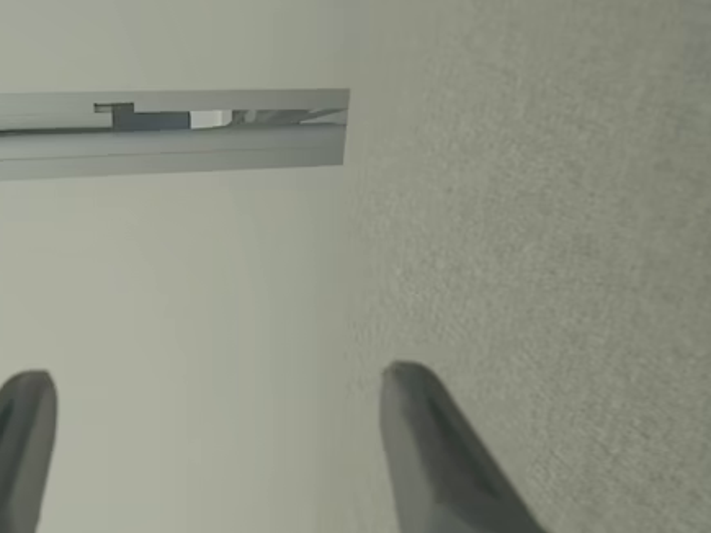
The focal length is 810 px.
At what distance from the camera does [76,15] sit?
0.650 metres

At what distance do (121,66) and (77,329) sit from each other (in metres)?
0.250

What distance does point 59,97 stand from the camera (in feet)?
2.193

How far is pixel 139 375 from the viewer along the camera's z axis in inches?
30.31

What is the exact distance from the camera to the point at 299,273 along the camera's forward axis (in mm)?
775

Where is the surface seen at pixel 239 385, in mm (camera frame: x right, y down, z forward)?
(-117, 119, 799)

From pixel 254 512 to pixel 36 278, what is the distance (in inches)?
13.76

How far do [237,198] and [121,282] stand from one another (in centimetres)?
13.5

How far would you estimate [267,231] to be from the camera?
75.4cm

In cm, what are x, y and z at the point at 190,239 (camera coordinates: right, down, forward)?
(-15.4, -2.6, 73.8)

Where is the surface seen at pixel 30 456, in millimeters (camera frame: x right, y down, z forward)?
(-37, 22, 86)

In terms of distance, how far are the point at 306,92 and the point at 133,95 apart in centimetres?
15.2

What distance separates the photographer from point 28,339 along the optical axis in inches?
28.78

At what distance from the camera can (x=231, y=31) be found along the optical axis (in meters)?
0.687

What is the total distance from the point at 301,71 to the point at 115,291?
0.263 meters

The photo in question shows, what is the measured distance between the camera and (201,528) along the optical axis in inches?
33.39

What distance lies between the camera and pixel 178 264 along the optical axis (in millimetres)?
743
